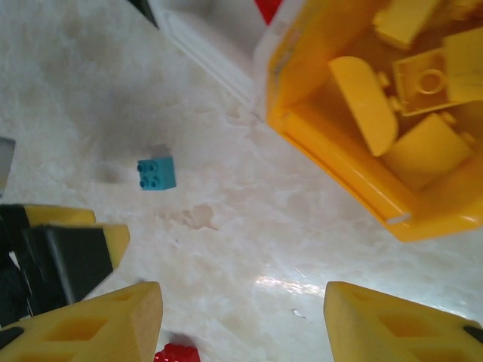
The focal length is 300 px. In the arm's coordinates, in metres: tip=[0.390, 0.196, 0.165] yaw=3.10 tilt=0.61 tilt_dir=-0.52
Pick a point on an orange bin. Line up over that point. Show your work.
Orange bin: pixel (307, 109)
Going straight down, the gripper lands at: (350, 199)
Offset right in the picture ≈ -0.025 m
Offset up in the picture ≈ 0.064 m
Picture right, in the arm's axes = (cos(yaw), sin(yaw)) = (cos(3.10), sin(3.10)) = (-0.999, 0.042)
Picture up, in the arm's axes = (-sin(yaw), cos(yaw)) = (-0.042, -0.999)
Move = offset right × picture right + offset up × picture up = -0.025 × (-0.999, 0.042) + 0.064 × (-0.042, -0.999) = (0.022, -0.065) m
New position = tip + move = (0.390, 0.196) + (0.022, -0.065) = (0.412, 0.131) m
Length of the move = √(0.022² + (-0.065)²) = 0.069 m
Lined up already (within 0.02 m)? 0.069 ≥ 0.02, so no
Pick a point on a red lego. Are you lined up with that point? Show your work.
Red lego: pixel (171, 351)
Going straight down, the gripper lands at: (350, 199)
Offset right in the picture ≈ -0.185 m
Offset up in the picture ≈ -0.204 m
Picture right, in the arm's axes = (cos(yaw), sin(yaw)) = (cos(3.10), sin(3.10)) = (-0.999, 0.042)
Picture up, in the arm's axes = (-sin(yaw), cos(yaw)) = (-0.042, -0.999)
Move = offset right × picture right + offset up × picture up = -0.185 × (-0.999, 0.042) + (-0.204) × (-0.042, -0.999) = (0.193, 0.196) m
New position = tip + move = (0.390, 0.196) + (0.193, 0.196) = (0.583, 0.392) m
Length of the move = √(0.193² + 0.196²) = 0.275 m
Lined up (within 0.02 m)? 0.275 ≥ 0.02, so no
